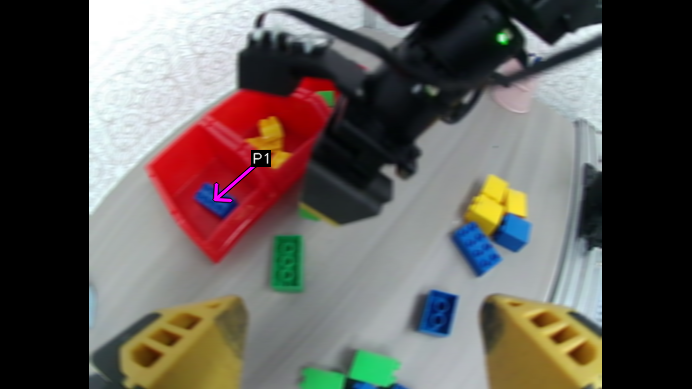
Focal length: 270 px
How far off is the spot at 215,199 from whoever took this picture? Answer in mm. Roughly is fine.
329 millimeters.
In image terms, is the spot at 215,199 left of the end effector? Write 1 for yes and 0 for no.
1
